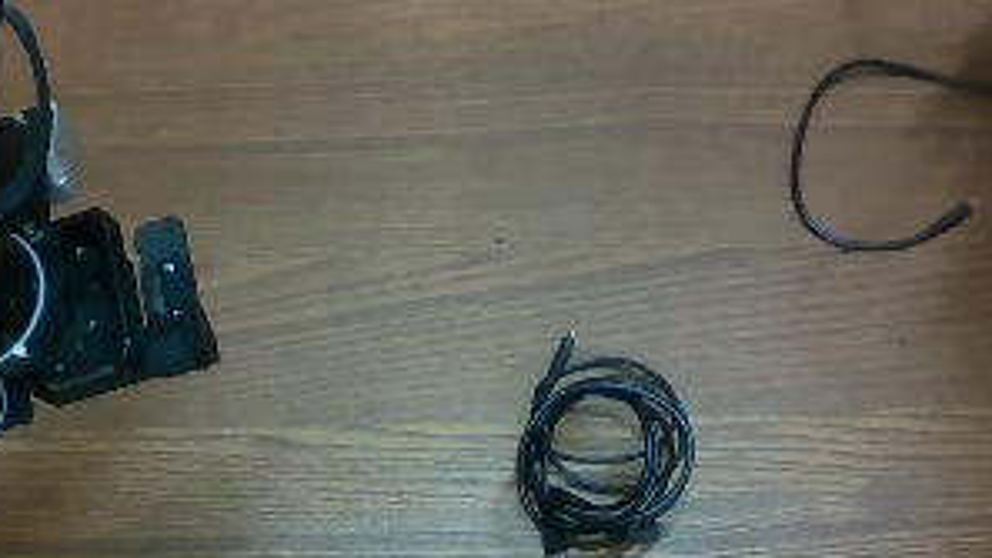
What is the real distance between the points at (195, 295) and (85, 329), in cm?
4.7
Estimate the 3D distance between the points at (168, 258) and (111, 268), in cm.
2.7
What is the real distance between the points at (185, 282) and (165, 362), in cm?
3.4
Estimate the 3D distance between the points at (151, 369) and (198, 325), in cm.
2.5
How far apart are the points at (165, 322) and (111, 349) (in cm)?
2.9
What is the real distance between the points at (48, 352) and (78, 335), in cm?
1.3
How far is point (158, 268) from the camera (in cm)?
61.7
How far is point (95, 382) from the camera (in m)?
0.606
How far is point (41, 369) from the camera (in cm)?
60.0
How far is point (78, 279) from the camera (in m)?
0.604
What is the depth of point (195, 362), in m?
0.610
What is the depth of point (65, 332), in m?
0.600
